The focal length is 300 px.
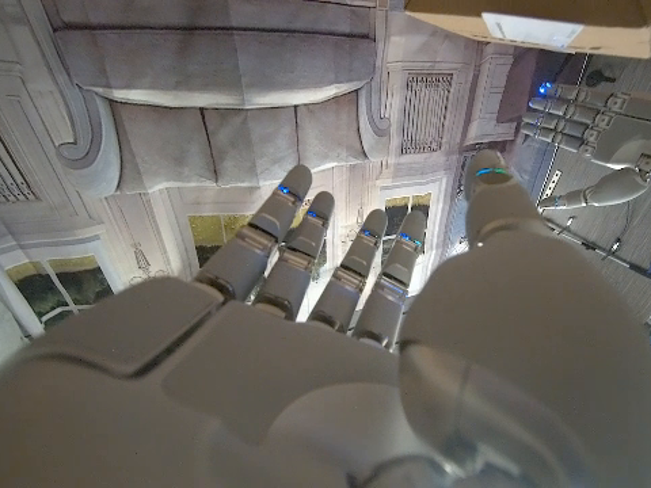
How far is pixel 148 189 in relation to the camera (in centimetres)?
68.4

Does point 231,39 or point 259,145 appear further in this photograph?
point 259,145

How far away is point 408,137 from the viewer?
2.652ft

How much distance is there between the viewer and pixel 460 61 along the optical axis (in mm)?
766

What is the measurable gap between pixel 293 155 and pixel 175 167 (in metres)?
0.246

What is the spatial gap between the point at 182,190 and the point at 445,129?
697 mm

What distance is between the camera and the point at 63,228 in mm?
659

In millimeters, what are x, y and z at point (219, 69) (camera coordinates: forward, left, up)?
(605, 196, 304)

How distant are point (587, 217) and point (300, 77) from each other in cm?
204.8

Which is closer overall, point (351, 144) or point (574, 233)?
point (351, 144)

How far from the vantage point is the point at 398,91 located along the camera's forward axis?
2.447ft

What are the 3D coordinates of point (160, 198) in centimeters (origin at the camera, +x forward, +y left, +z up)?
(70.4, 35.0, 9.0)

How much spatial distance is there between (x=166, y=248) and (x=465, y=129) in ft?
2.829

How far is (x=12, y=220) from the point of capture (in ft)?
2.068

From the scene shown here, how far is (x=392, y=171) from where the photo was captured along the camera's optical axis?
84.5 cm

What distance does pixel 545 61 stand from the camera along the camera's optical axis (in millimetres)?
861

